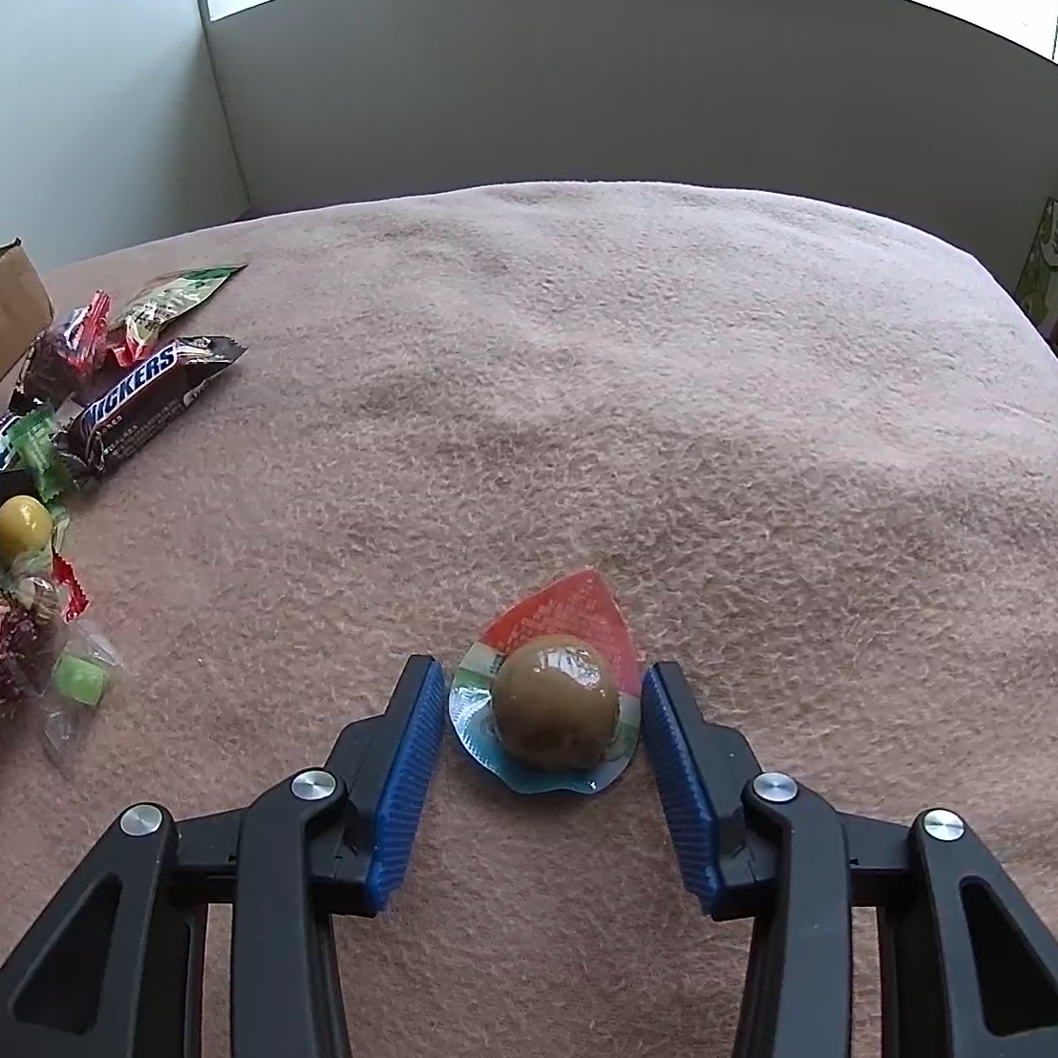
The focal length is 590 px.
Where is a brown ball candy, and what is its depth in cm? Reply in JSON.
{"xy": [551, 690], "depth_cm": 10.6}
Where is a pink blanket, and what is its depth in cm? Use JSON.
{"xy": [837, 484], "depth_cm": 14.7}
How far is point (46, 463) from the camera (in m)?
0.17
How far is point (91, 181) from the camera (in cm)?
43.7
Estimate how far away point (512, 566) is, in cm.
14.3
